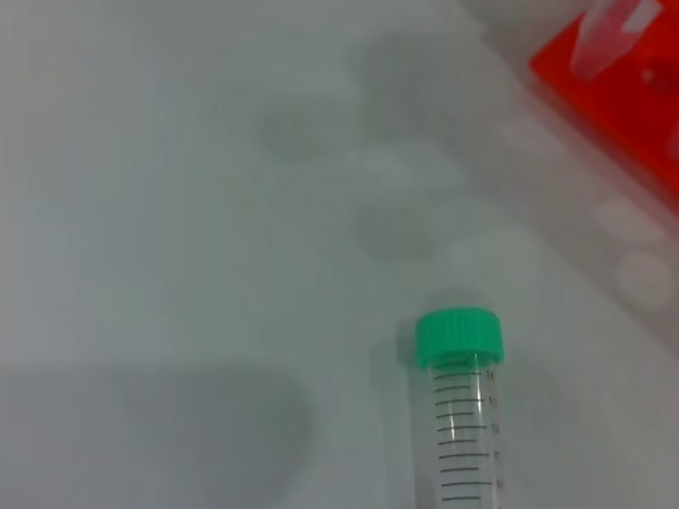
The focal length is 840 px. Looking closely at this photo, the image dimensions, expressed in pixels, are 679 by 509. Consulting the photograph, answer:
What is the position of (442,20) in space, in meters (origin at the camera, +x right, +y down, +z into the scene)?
(0.031, -0.072, 0.262)

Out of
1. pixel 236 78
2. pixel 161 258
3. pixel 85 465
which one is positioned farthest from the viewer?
pixel 236 78

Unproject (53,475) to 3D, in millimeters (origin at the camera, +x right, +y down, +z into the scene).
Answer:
(-65, 50, 190)

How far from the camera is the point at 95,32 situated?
0.236 m

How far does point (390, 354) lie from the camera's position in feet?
0.710

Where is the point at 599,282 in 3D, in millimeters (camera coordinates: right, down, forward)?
(71, 8, 236)

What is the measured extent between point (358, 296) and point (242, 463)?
53 millimetres

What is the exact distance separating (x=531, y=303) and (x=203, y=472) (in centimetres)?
9.7

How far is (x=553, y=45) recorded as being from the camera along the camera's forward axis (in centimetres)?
25.4

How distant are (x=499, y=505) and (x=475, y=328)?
0.041 metres

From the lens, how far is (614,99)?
252mm

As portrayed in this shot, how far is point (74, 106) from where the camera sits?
0.743 ft

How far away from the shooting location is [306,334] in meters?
0.214

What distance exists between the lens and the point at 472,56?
25.8 cm

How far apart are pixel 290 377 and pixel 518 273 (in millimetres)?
70

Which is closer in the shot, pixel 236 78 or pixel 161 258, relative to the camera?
pixel 161 258

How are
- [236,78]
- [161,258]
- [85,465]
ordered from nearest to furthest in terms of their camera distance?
[85,465], [161,258], [236,78]

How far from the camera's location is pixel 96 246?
0.697ft

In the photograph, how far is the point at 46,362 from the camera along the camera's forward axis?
0.199 metres

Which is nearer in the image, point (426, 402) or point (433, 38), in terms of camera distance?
point (426, 402)

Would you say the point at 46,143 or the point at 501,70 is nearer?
the point at 46,143

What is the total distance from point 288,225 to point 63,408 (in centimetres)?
7.3

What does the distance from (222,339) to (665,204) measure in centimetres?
13.5
